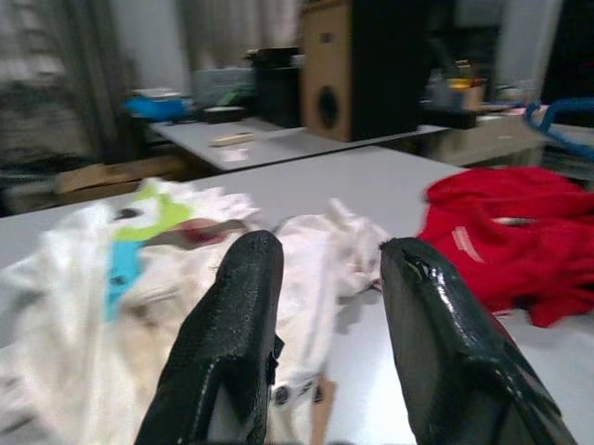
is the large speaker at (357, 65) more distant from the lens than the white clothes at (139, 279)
Yes

